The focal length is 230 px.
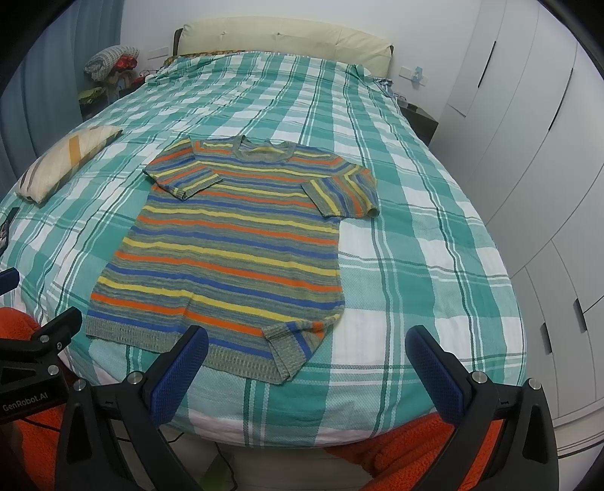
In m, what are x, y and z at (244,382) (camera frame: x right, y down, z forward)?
(-0.067, 0.134, 0.221)

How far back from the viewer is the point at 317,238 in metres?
0.341

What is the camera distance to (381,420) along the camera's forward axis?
22.6cm

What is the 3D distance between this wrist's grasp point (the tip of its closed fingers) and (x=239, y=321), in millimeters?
147

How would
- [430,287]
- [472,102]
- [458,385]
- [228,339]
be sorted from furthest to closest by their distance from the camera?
1. [472,102]
2. [430,287]
3. [228,339]
4. [458,385]

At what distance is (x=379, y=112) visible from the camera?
91.1 cm

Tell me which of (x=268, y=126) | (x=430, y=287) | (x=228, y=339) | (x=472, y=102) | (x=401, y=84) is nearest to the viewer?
(x=228, y=339)

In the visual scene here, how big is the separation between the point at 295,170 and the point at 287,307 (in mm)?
298

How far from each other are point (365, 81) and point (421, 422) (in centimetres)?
166.5

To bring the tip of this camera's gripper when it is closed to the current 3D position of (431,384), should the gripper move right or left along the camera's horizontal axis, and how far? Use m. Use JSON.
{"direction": "right", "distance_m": 0.052}

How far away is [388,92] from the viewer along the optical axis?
1.176m

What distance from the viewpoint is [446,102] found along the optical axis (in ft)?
4.397

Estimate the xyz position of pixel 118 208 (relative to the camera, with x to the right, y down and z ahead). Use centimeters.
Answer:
(-34.4, -9.3, 31.6)

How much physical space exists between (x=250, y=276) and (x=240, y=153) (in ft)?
1.046

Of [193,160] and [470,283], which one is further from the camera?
[193,160]

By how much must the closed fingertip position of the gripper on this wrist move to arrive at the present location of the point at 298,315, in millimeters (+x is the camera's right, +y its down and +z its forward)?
(-10, 29, 136)

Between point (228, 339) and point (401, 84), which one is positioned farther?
point (401, 84)

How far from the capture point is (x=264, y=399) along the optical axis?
8.59 inches

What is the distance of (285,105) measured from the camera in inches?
30.15

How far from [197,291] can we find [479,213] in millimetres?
1463

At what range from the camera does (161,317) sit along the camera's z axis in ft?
0.768

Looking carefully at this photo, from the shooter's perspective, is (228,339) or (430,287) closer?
(228,339)

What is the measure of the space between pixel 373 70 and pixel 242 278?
1.634 metres

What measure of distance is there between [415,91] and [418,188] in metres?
1.572

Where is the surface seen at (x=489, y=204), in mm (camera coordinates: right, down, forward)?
(1044, -312, 995)

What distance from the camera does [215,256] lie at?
29.6 centimetres

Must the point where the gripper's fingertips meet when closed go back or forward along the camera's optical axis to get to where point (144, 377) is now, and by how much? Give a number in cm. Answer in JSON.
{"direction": "back", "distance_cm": 6.8}
